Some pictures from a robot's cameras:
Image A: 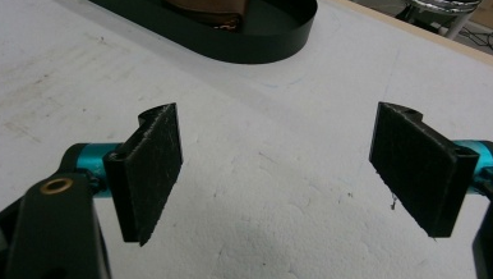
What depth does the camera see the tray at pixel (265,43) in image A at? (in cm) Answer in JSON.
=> {"answer_cm": 23.4}
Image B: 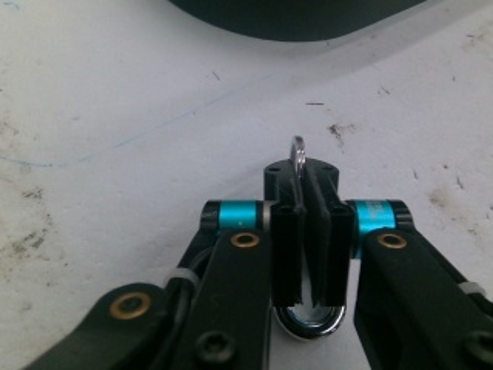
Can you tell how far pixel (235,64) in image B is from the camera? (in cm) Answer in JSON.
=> {"answer_cm": 15.6}
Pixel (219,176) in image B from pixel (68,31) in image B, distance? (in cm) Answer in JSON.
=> {"answer_cm": 9.9}
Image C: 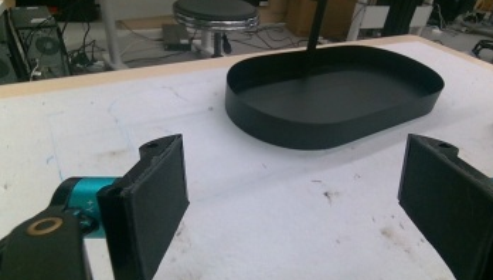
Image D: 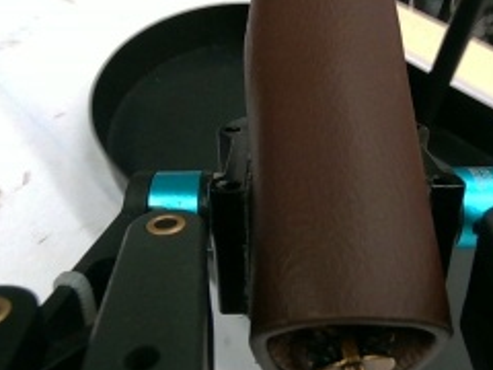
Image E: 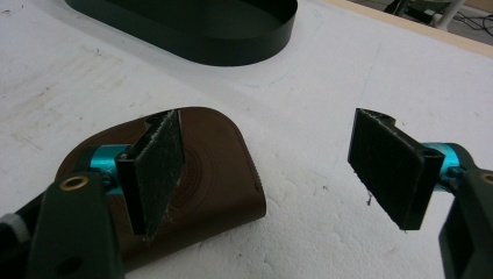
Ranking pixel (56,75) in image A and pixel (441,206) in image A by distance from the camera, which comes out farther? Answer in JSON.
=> {"answer": "pixel (56,75) in image A"}
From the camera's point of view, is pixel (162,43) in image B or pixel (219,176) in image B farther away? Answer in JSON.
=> {"answer": "pixel (162,43) in image B"}
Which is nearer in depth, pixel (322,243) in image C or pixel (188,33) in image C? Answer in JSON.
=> {"answer": "pixel (322,243) in image C"}
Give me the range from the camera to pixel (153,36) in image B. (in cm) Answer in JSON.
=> {"answer_cm": 15.8}
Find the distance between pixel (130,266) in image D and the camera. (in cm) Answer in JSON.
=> {"answer_cm": 6.9}
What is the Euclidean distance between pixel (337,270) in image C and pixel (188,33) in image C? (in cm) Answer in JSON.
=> {"answer_cm": 227.3}
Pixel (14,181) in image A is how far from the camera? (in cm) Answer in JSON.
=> {"answer_cm": 15.7}
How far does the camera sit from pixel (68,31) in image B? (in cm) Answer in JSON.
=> {"answer_cm": 15.3}
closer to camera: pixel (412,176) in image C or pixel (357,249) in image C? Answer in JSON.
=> {"answer": "pixel (412,176) in image C"}
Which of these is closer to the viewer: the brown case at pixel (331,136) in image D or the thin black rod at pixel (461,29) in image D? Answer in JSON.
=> {"answer": "brown case"}
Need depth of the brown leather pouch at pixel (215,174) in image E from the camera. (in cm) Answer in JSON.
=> {"answer_cm": 14.2}
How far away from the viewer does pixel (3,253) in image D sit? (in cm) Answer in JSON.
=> {"answer_cm": 20.9}
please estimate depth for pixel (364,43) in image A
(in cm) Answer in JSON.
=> {"answer_cm": 29.9}
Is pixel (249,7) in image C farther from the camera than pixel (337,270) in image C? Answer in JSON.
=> {"answer": true}
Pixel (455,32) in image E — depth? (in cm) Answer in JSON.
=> {"answer_cm": 158.2}
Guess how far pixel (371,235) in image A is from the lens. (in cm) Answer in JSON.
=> {"answer_cm": 16.1}
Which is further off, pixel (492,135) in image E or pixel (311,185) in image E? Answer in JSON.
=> {"answer": "pixel (492,135) in image E"}
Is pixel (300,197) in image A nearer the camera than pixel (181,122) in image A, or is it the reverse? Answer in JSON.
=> {"answer": "pixel (300,197) in image A"}
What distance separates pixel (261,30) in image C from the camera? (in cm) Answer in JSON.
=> {"answer_cm": 271.8}
